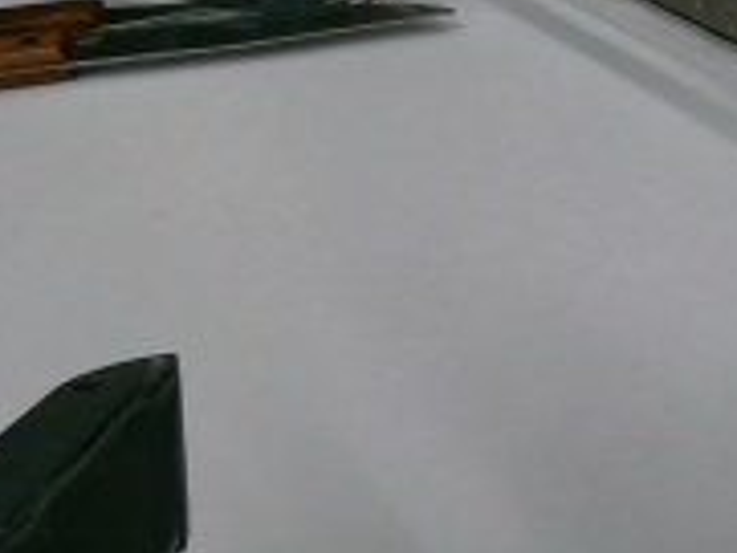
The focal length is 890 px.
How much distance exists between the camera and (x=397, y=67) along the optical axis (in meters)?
0.245

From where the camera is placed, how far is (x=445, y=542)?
0.469 ft

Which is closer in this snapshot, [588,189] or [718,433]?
[718,433]

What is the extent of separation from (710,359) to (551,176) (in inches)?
2.43

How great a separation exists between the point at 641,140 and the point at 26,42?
6.65 inches

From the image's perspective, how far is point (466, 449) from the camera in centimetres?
15.5

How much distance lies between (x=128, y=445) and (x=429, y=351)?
0.101 metres

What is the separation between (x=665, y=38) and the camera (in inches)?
9.38

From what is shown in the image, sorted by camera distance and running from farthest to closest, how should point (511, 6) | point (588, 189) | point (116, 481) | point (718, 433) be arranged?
point (511, 6), point (588, 189), point (718, 433), point (116, 481)

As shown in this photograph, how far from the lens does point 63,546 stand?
66 millimetres

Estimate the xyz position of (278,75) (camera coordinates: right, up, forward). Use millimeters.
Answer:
(-24, 54, 249)

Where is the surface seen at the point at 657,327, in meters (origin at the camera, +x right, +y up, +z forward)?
(0.057, -0.010, 0.169)

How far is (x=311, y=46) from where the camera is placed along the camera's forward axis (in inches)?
10.11

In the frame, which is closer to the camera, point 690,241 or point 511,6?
point 690,241

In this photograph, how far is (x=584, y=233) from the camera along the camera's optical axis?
19.0 cm

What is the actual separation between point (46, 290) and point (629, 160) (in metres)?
0.134

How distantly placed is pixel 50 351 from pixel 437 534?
0.091 m

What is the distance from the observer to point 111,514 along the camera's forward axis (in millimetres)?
73

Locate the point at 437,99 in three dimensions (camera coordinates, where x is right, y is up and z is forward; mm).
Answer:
(19, 45, 231)

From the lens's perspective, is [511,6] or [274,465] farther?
[511,6]

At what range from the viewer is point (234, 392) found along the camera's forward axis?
0.565 ft

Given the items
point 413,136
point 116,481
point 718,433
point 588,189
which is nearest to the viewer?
point 116,481

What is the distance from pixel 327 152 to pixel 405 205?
0.029 meters
